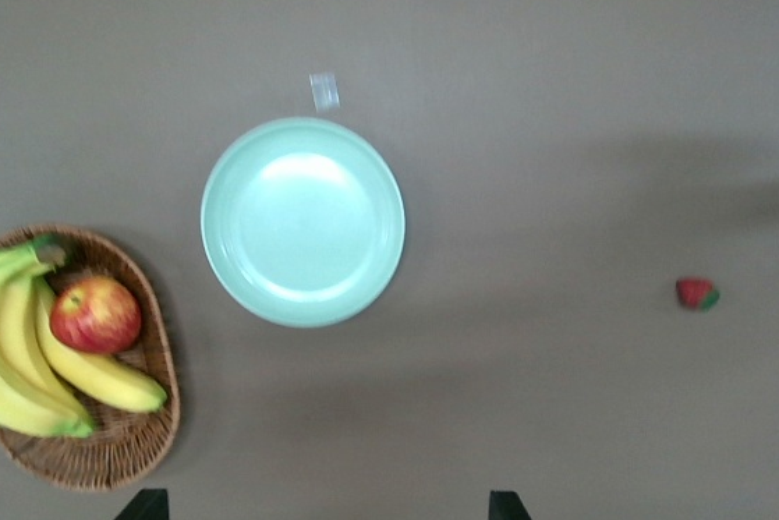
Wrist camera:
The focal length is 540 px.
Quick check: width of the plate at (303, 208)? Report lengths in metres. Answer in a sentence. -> The plate at (303, 208) has a width of 0.198 m.
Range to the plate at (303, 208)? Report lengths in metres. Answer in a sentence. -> Along the camera's viewing axis, the plate at (303, 208) is 0.537 m out.
